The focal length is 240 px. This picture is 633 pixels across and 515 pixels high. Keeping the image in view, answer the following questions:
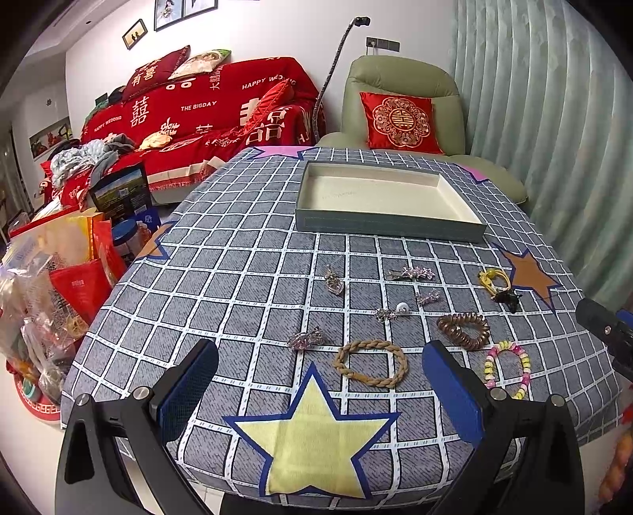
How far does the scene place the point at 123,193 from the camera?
1.640 ft

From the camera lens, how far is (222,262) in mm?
288

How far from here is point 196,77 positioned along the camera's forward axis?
121.9 cm

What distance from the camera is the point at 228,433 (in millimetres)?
146

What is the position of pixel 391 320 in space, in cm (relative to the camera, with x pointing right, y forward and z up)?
(7.1, 23.0, -4.8)

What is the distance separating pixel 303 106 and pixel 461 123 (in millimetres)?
981

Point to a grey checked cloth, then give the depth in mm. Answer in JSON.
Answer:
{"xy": [245, 277], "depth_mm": 270}

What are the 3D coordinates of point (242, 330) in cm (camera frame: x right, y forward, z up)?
(-7.3, 21.9, -5.6)

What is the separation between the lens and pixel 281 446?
14.3cm

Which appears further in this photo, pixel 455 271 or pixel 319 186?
pixel 319 186

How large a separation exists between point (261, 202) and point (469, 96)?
65.45 inches

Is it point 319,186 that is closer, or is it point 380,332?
point 380,332

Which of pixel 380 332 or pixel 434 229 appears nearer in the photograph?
pixel 380 332

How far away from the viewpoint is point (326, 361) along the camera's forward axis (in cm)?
19.9

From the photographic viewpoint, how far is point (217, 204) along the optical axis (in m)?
0.400

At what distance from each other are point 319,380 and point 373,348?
56 mm

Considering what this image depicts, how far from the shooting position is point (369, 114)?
3.543 feet

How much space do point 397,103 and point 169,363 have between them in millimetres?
1409
